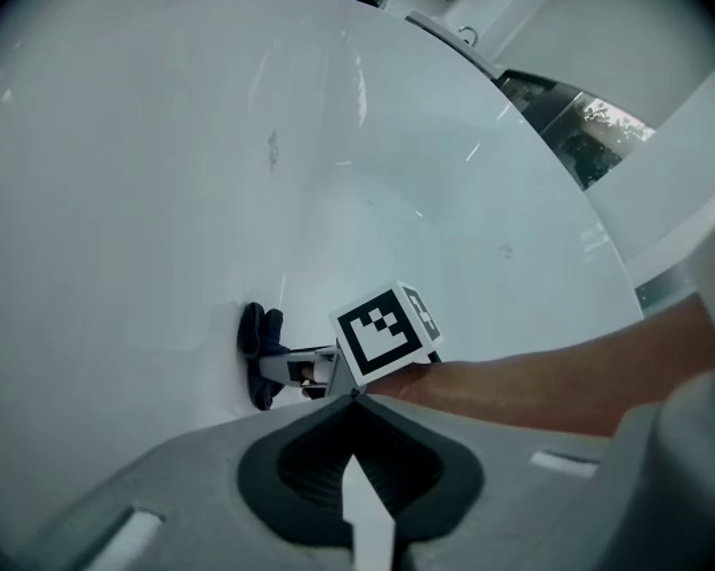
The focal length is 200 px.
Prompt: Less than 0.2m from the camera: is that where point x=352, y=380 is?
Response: yep

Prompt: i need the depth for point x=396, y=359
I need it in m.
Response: It's about 0.139m away.

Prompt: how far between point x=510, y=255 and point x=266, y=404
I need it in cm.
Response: About 55.4cm apart.

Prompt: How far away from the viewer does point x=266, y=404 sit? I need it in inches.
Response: 8.0in, roughly.

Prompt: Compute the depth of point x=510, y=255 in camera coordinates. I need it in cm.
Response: About 40.6cm from the camera.

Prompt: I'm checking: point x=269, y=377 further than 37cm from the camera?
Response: nope

